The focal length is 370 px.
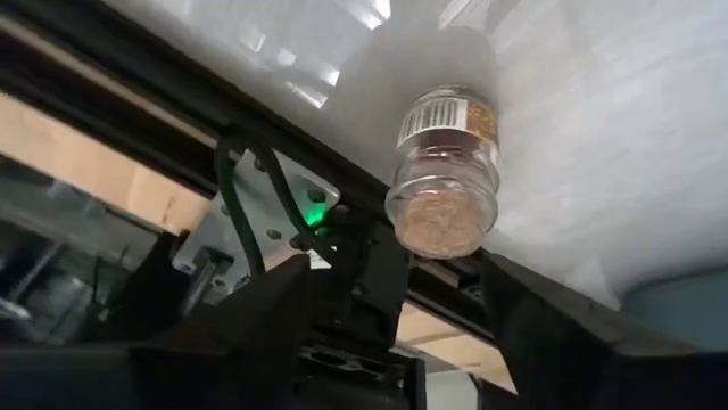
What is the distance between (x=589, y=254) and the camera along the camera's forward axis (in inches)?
8.50

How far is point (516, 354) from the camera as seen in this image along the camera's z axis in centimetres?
8.5

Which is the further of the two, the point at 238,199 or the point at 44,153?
the point at 44,153

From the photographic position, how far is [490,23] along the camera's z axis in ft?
0.41

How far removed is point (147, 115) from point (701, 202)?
266mm

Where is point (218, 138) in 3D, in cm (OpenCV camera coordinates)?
(-7.0, -3.3, 17.3)

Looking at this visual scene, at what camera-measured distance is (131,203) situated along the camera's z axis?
276mm

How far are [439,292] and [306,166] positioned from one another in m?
0.14

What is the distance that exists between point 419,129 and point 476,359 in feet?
1.08

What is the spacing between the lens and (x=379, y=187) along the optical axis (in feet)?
0.65

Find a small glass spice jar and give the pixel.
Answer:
(446, 171)

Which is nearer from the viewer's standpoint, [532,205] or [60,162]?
[532,205]

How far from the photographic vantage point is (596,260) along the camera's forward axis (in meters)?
0.22

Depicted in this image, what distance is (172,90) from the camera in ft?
0.52

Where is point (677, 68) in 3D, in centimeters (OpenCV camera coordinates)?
(10.7, -4.8, 12.5)

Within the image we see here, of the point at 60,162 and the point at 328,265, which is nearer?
the point at 328,265

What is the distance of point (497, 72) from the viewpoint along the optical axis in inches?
5.47

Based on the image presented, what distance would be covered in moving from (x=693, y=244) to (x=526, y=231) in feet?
0.27
